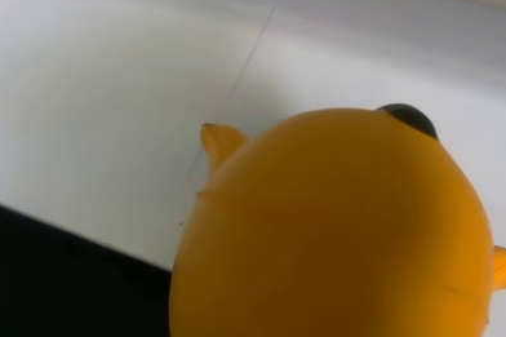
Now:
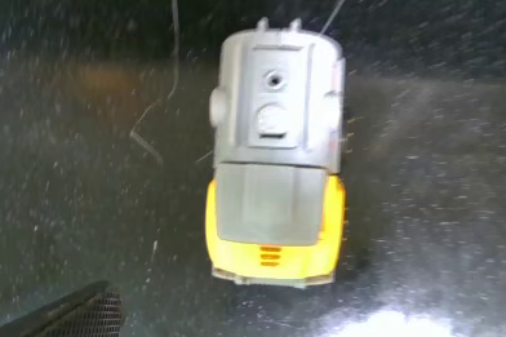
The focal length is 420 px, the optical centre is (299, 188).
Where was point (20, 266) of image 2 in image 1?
out of view
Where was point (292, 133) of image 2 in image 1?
out of view
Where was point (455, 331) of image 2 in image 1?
out of view
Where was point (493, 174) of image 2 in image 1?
out of view
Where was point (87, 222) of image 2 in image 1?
out of view
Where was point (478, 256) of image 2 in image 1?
out of view
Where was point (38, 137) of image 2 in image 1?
out of view
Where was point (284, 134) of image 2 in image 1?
out of view
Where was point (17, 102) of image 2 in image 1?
out of view
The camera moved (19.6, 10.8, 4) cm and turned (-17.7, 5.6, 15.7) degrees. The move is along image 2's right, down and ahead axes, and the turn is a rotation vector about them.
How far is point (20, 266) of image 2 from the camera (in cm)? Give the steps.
Same point in image 1: out of view, so can't triangulate
Depth by eye ≈ 21.2 cm
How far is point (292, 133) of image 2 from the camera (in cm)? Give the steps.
Same point in image 1: out of view, so can't triangulate
Depth by eye ≈ 14.7 cm
